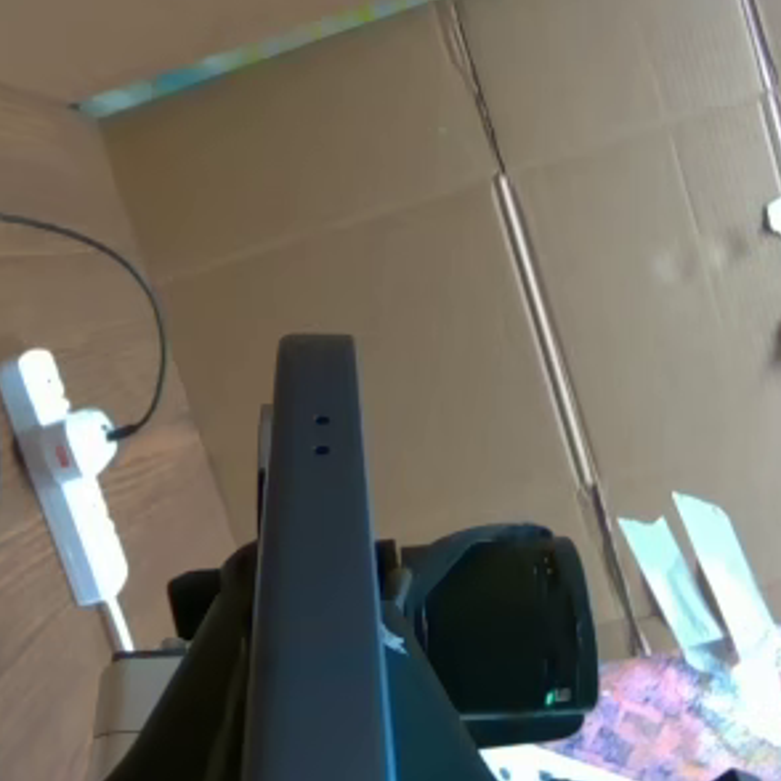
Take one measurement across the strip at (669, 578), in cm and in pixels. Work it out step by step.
Actual size ≈ 16.4 cm
Edges: (643, 525), (702, 644)
Apparent size = √((702 - 643)² + (644 - 525)²) = 133 px
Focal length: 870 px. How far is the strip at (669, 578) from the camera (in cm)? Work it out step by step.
Distance from the camera = focal length · actual size / apparent size = 870 · 16.4 / 133 = 107.3 cm
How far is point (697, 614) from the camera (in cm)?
102.1
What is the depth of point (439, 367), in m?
1.026
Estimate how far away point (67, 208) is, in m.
0.890
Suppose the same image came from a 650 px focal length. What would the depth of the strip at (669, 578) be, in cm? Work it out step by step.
Distance from the camera = focal length · actual size / apparent size = 650 · 16.4 / 133 = 80.2 cm
